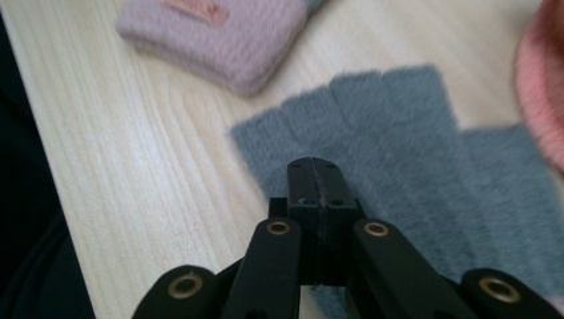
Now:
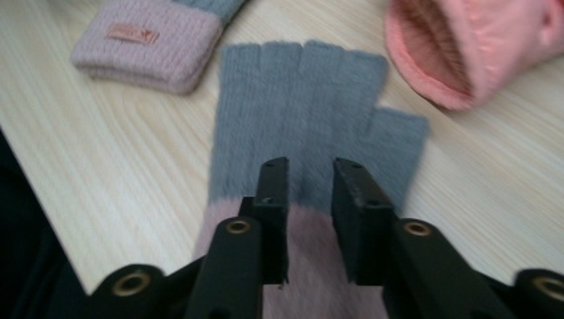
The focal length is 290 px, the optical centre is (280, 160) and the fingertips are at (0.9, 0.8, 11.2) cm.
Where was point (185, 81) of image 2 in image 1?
[252, 84]
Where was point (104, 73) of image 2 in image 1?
[153, 49]
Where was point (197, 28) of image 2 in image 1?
[278, 14]
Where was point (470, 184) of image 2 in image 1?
out of view
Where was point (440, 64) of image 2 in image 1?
out of view
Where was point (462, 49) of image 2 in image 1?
out of view
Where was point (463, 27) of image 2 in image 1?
out of view
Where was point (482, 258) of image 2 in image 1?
out of view
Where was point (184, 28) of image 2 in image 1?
[261, 11]
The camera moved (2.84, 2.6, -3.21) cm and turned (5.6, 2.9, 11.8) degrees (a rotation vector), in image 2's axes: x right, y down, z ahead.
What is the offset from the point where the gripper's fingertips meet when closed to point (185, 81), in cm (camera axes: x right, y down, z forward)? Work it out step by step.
Same point in image 1: (252, 84)
Lens distortion: small
With the camera's turn undone = (252, 84) rotated by (-5.6, -2.9, -11.8) degrees = (226, 122)
Disparity in x = 226 - 185 = 41 px
Pixels from centre = 226 - 280 = -54 px
Depth = (focal length * move right - pixels from centre * move ahead) / disparity = (290 * 2.84 - (-54) * (-3.21)) / 41 = (823.6 - 173.34) / 41 = 650.26 / 41 = 15.9 cm
Right of the camera = (x - centre x) * depth / focal length = (185 - 280) * 15.9 / 290 = -5.2 cm
Down from the camera = (y - centre y) * depth / focal length = (81 - 160) * 15.9 / 290 = -4.3 cm
Offset = (right, down, depth) - fingertips = (-5.2, -4.3, 15.9) - (0.9, 0.8, 11.2) = (-6.1, -5.1, 4.7) cm
Would closing now pinch that exact spot? no
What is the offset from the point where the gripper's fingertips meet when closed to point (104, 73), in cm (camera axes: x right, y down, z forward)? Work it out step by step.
Same point in image 1: (153, 49)
Lens distortion: small
With the camera's turn undone = (153, 49) rotated by (-5.6, -2.9, -11.8) degrees = (122, 107)
Disparity in y = 107 - 73 = 34 px
Pixels from centre = 107 - 160 = -53 px
Depth = (focal length * move down - pixels from centre * move ahead) / disparity = (290 * 2.6 - (-53) * (-3.21)) / 34 = (754 - 170.13) / 34 = 583.87 / 34 = 17.2 cm
Right of the camera ≈ -10.6 cm
Down from the camera ≈ -5.2 cm
Offset = (right, down, depth) - fingertips = (-10.6, -5.2, 17.2) - (0.9, 0.8, 11.2) = (-11.5, -6.0, 6.0) cm
Would closing now pinch that exact spot? no
